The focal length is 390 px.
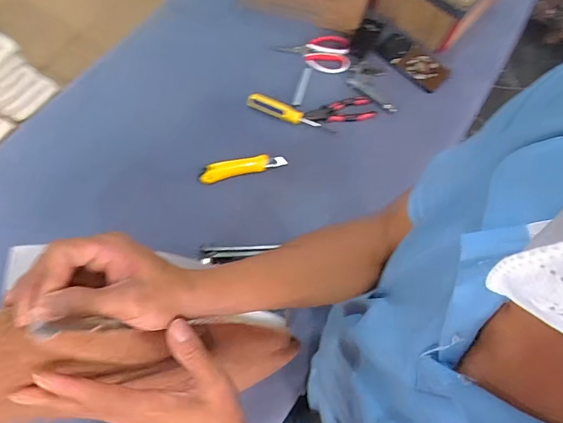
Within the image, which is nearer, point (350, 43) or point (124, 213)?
point (124, 213)

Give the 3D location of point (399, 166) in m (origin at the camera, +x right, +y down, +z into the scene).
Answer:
(0.246, -0.093, 0.806)

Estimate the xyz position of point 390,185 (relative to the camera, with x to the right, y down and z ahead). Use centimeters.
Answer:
(22.8, -5.4, 81.2)

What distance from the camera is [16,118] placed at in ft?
4.96

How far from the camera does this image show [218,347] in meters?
0.41

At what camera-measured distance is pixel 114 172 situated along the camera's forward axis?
2.546ft

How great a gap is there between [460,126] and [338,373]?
0.63 m

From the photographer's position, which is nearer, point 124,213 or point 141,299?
point 141,299

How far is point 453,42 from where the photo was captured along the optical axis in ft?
2.82

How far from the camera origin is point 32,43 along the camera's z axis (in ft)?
5.85

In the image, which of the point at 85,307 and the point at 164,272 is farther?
the point at 164,272

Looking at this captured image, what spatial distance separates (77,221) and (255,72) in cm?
48.7

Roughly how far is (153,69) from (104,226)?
0.35 metres

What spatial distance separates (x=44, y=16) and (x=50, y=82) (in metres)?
0.41

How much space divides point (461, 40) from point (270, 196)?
55.0 centimetres

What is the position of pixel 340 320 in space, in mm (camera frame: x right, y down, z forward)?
(73, 136, 484)

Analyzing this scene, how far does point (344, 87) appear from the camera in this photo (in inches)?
33.22

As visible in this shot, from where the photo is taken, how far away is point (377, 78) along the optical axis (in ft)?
2.81

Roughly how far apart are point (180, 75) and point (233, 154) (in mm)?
220

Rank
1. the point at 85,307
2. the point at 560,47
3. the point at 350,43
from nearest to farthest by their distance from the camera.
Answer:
the point at 85,307 < the point at 350,43 < the point at 560,47

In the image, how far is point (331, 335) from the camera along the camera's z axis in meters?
0.50

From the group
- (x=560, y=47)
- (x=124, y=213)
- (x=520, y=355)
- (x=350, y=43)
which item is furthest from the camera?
(x=560, y=47)

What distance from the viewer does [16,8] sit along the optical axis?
5.434 ft
